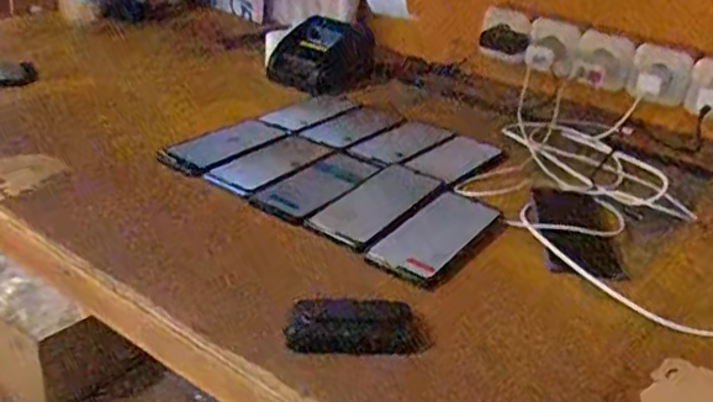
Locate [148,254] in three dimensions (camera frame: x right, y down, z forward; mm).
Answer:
(-321, 83, 1086)

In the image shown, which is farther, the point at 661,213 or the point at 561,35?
the point at 561,35

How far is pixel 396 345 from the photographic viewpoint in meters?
0.59

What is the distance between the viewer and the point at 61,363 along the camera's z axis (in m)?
1.32

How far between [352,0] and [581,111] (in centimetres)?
48.4

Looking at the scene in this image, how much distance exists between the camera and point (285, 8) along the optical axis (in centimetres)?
138.8

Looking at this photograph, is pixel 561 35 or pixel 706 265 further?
pixel 561 35

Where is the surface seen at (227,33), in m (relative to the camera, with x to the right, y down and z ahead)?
(-0.257, -0.334, 1.404)

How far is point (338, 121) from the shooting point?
1.01 m

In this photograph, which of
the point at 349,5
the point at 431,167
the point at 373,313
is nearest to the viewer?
the point at 373,313

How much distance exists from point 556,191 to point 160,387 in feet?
2.78

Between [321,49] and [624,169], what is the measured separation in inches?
20.21

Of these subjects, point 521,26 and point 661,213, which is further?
point 521,26

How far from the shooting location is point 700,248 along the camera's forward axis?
742 mm

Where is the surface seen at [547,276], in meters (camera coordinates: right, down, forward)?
(0.187, 0.074, 0.689)

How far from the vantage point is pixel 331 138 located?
39.81 inches

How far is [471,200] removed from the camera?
2.594 ft

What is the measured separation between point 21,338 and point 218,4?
745 millimetres

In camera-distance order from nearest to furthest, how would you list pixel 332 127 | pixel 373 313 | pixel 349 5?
pixel 373 313
pixel 332 127
pixel 349 5

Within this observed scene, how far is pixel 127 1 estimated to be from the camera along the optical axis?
1.32m

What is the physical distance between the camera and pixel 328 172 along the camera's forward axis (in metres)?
0.84

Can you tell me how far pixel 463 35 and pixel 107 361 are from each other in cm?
87.7

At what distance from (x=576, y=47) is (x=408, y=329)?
66.1 cm
